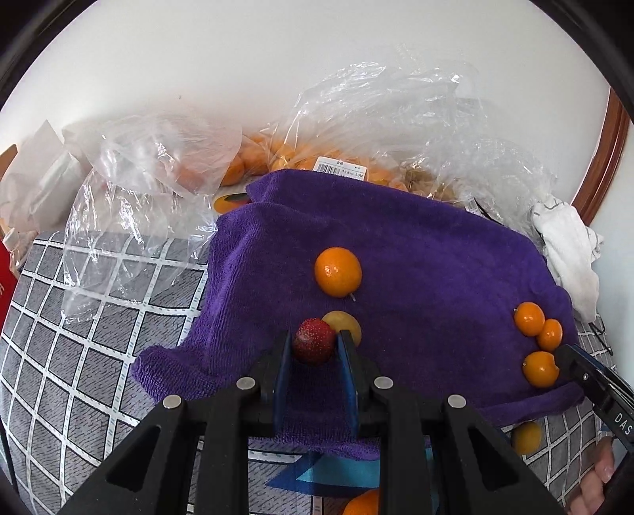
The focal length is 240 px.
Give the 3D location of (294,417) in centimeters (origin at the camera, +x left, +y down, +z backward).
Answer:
(0.9, 6.6, -10.0)

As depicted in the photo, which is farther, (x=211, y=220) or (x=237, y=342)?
(x=211, y=220)

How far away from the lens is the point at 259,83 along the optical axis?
0.249m

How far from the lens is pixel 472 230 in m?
0.229

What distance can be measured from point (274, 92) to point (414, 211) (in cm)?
24.3

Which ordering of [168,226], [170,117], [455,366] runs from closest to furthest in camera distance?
[455,366]
[168,226]
[170,117]

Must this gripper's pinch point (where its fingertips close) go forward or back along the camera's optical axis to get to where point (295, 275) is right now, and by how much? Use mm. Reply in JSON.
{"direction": "forward", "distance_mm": 28}

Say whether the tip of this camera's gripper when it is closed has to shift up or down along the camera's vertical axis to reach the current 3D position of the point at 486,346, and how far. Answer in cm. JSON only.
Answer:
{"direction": "down", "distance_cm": 2.3}

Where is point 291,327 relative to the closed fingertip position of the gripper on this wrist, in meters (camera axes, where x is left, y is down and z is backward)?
(0.012, -0.006, -0.005)

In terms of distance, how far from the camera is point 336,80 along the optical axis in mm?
218

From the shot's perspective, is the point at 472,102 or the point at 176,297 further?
the point at 472,102

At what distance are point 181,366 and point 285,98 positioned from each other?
0.330 meters

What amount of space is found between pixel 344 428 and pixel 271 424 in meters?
0.055

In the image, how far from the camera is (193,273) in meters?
0.164

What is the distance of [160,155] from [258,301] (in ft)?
0.587

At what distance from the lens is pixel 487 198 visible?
0.245 metres

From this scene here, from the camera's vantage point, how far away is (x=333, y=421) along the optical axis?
10.2cm

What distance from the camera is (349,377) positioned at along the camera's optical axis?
81 mm

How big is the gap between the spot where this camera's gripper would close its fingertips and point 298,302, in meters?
0.028

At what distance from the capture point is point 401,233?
22.5 centimetres

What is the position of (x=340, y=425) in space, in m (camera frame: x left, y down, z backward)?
(-0.013, 0.072, -0.100)

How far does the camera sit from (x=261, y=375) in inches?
3.17

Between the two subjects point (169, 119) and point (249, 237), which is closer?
point (249, 237)

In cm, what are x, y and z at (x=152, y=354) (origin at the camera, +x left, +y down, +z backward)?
(6.7, 3.3, -8.2)

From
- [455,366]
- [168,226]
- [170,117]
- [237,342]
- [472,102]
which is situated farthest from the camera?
[472,102]

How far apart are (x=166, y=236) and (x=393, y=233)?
204 millimetres

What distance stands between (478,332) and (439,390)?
69 mm
